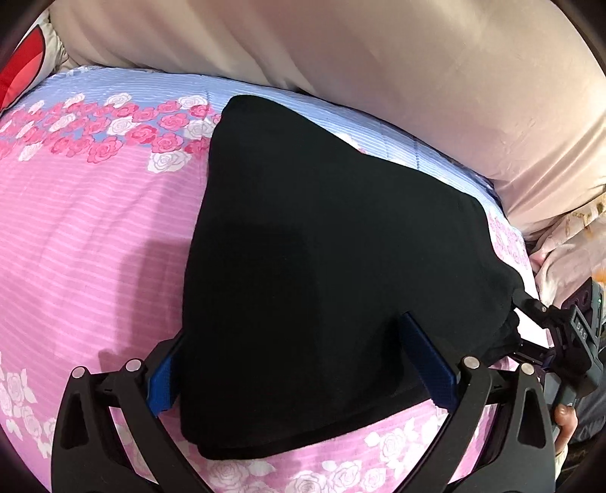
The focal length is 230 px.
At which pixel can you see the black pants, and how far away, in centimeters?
(322, 266), 13.4 centimeters

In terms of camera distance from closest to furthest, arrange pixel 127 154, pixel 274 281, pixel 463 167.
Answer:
pixel 274 281 < pixel 127 154 < pixel 463 167

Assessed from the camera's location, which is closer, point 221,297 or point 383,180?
point 221,297

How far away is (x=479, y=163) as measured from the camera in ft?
1.11

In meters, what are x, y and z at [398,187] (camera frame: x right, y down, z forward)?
(0.089, -0.057, 0.198)

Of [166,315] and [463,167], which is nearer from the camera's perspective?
[166,315]

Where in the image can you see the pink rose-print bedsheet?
[95, 228]

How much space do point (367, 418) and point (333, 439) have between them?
0.03 meters

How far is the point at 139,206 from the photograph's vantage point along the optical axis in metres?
0.14

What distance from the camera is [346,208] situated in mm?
161

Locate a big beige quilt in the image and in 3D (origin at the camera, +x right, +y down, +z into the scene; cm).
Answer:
(379, 57), at (9.1, -22.3, 19.2)

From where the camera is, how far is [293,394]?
0.10m

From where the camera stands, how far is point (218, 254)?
117 mm

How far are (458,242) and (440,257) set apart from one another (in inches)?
1.84

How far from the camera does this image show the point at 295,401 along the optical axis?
94 mm

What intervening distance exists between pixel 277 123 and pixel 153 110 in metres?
0.15

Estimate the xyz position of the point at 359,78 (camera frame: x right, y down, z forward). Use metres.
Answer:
(0.075, -0.221, 0.236)

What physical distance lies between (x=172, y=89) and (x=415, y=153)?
1.272 feet

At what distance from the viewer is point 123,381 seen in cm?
5.4

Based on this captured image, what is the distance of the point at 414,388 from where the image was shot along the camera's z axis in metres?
0.12
